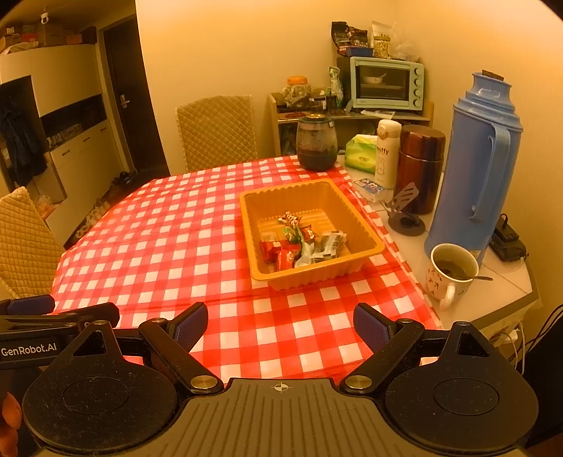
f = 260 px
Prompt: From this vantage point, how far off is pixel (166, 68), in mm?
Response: Roughly 1232mm.

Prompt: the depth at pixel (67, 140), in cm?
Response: The depth is 191.8cm.

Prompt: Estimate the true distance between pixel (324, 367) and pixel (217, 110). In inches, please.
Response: It's about 53.1in.

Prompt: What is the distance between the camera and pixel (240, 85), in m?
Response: 1.360m from the camera.

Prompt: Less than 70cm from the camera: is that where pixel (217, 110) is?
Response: nope

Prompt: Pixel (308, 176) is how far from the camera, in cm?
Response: Maybe 75.4cm.

